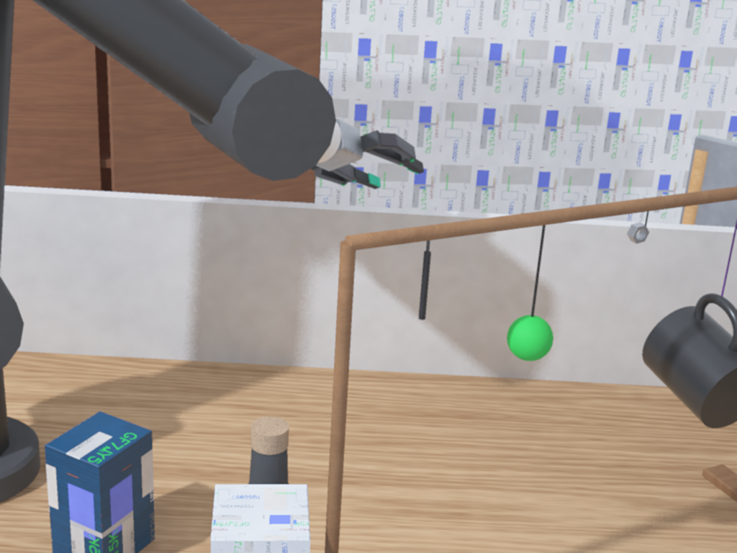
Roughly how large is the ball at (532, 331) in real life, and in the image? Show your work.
Actual size ≈ 3.9 cm
Edges: (519, 358), (540, 317)
Apparent size = √((540 − 519)² + (358 − 317)²) = 46 px
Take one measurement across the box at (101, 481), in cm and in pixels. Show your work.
Actual size ≈ 9.9 cm
Edges: (47, 483), (153, 481)
Apparent size = √((153 − 47)² + (483 − 481)²) = 106 px
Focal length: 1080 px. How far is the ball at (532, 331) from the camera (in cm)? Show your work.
Distance from the camera = focal length × actual size / apparent size = 1080 × 3.9 / 46 = 91.6 cm
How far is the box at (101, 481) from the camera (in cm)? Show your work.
Distance from the camera = focal length × actual size / apparent size = 1080 × 9.9 / 106 = 100.9 cm
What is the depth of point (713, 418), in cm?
102.7
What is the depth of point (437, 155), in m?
3.427
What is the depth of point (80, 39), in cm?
179.9
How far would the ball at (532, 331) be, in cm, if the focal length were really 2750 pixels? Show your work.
Distance from the camera = focal length × actual size / apparent size = 2750 × 3.9 / 46 = 233.2 cm
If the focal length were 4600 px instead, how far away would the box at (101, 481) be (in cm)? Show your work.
Distance from the camera = focal length × actual size / apparent size = 4600 × 9.9 / 106 = 429.6 cm
